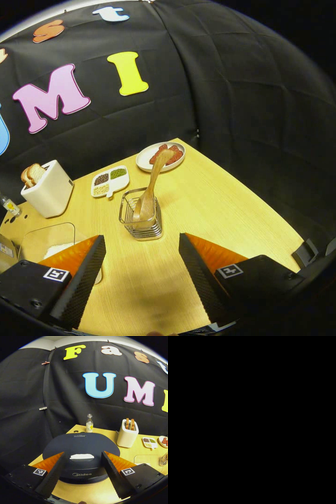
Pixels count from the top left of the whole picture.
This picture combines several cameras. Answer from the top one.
When point (71, 232) and the wooden spoon at (150, 187) are compared by distance to the camera, the closer is the wooden spoon at (150, 187).
Checking point (117, 281) against point (160, 106), the farther from the camera turns out to be point (160, 106).
Of point (158, 98) and the chopstick holder at (141, 219), the more remote from the camera is point (158, 98).
From the lens, point (107, 84) is about sixty centimetres away.
The image puts point (136, 128) at a depth of seventy-eight centimetres.
In this image, the depth of point (202, 170) is roughly forty-nine centimetres.
